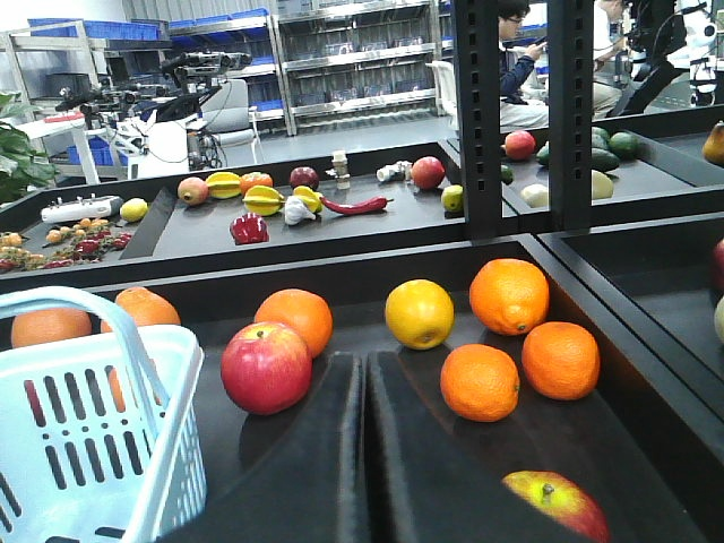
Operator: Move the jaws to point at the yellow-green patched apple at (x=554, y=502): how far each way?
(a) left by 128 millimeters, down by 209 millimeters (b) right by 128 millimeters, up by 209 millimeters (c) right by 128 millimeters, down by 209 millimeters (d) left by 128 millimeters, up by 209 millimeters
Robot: (c) right by 128 millimeters, down by 209 millimeters
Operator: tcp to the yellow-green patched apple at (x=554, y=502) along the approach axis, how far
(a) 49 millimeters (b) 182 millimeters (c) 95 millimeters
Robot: (b) 182 millimeters
